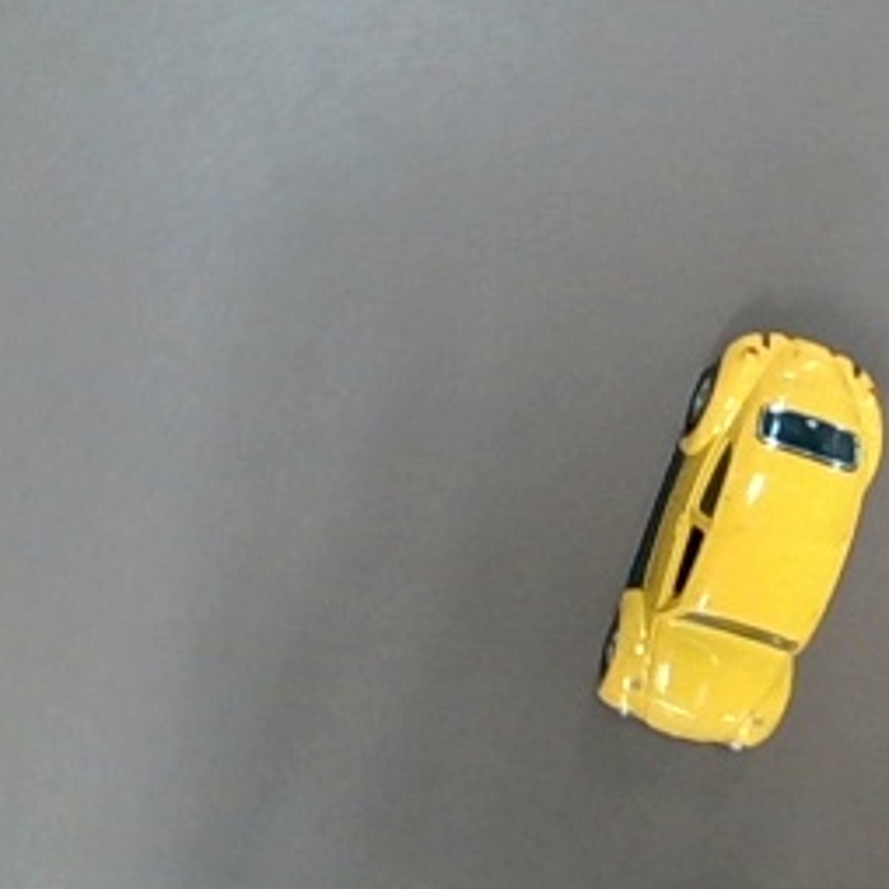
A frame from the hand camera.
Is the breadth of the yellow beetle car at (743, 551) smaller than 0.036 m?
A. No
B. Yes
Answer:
A. No
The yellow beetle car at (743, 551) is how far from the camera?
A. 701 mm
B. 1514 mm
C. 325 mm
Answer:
C. 325 mm
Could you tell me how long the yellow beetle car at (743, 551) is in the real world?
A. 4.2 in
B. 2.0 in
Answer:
A. 4.2 in
